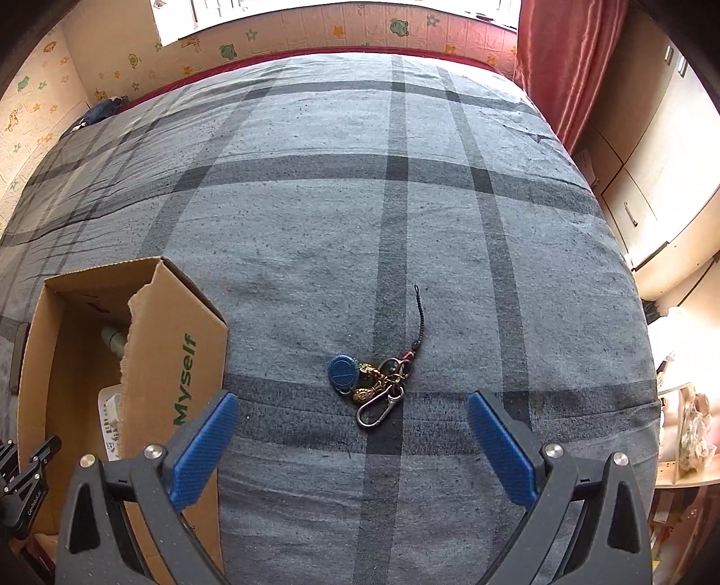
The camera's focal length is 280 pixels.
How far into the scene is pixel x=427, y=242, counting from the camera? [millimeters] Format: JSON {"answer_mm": 275}
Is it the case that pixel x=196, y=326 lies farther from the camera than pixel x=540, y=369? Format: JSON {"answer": false}
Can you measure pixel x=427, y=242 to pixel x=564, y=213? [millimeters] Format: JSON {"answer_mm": 233}
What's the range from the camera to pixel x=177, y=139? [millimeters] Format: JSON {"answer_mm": 407}
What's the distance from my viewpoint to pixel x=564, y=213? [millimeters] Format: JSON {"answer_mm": 292}
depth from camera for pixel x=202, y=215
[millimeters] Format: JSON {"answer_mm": 304}
